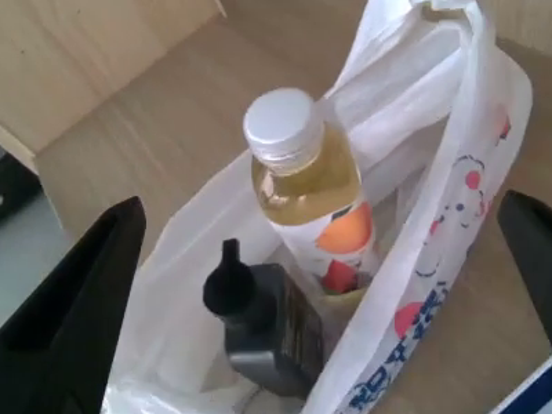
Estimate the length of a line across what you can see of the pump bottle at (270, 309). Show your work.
Physical size ≈ 6.4 cm
Edges: (237, 371), (289, 276)
Size in the image = √((289 − 237)² + (371 − 276)²) = 108 px
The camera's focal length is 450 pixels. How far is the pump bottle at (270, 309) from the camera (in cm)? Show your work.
Distance = focal length × physical size / size in the image = 450 × 6.4 / 108 = 26.7 cm
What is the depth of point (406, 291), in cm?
25.1
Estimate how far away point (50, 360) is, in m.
0.07
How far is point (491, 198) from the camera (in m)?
0.30
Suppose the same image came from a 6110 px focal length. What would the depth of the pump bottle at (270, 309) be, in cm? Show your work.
Distance = focal length × physical size / size in the image = 6110 × 6.4 / 108 = 362.1 cm
